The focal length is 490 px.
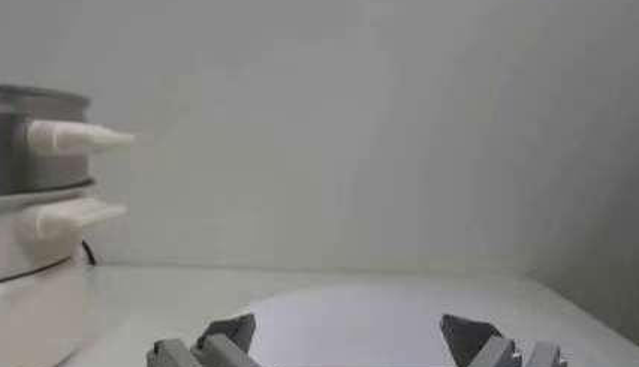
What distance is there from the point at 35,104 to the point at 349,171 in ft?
1.457

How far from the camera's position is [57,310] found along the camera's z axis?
1.280 feet

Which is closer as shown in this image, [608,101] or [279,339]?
[279,339]

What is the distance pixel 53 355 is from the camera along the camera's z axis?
0.387 m

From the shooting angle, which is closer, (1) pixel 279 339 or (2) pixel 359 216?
(1) pixel 279 339

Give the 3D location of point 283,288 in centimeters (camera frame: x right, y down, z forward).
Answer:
(-4.8, 13.9, 64.3)

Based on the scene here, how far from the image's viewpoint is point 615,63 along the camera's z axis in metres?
0.718

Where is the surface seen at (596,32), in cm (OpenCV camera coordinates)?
(40.1, -21.8, 71.1)

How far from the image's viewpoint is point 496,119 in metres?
0.721

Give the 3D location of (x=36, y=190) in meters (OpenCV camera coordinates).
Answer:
(-0.206, 0.006, 0.358)

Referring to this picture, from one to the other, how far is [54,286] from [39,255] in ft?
0.108

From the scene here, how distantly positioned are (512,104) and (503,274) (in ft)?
0.851

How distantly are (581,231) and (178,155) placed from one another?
62.0cm

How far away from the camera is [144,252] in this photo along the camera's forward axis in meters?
0.724

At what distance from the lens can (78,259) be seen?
44.0 cm

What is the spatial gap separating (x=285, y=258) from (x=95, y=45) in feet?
1.317

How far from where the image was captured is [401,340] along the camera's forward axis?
0.476 meters

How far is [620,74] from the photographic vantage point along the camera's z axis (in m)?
0.720

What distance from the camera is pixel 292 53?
2.293ft

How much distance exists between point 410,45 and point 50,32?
1.650 ft

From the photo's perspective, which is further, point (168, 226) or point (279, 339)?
point (168, 226)
